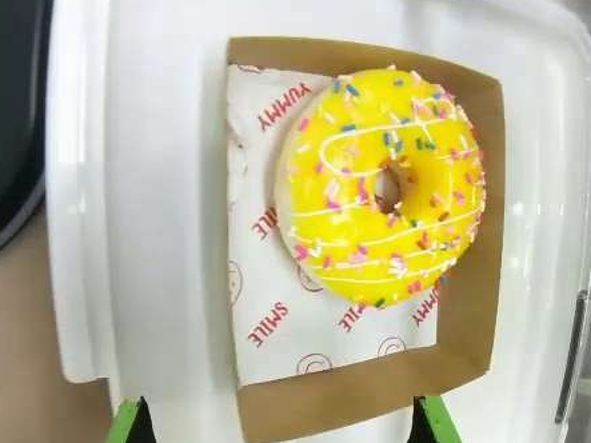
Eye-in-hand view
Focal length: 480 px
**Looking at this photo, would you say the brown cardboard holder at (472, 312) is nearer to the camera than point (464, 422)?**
yes

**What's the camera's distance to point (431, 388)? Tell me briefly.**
Around 8.1 inches.

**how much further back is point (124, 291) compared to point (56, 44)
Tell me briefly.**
About 1.3 inches further away.

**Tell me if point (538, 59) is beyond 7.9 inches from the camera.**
yes

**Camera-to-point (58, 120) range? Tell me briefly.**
Estimated at 5.3 inches.

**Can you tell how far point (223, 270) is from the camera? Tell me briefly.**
Approximately 7.1 inches.

